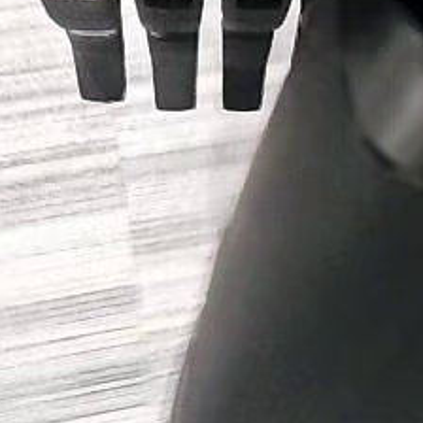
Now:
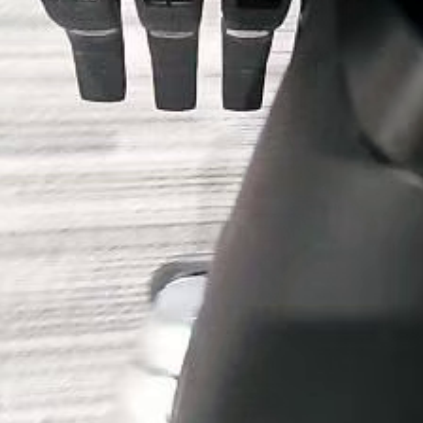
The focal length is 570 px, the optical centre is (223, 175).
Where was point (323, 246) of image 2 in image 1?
on the gripper
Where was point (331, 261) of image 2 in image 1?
on the gripper
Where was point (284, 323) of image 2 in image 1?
on the gripper
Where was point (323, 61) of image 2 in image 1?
on the gripper
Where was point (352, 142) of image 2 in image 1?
on the gripper
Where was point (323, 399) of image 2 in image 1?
on the gripper
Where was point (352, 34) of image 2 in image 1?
on the gripper
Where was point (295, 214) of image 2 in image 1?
on the gripper
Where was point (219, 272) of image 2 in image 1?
on the gripper
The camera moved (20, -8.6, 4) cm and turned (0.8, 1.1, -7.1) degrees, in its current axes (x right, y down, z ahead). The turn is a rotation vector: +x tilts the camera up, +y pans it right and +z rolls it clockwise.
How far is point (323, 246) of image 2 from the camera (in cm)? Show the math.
Match in image 1: it moves with the camera, so can't triangulate
Depth ≈ 6.8 cm
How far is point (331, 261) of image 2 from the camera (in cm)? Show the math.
Match in image 1: it moves with the camera, so can't triangulate
Depth ≈ 6.8 cm
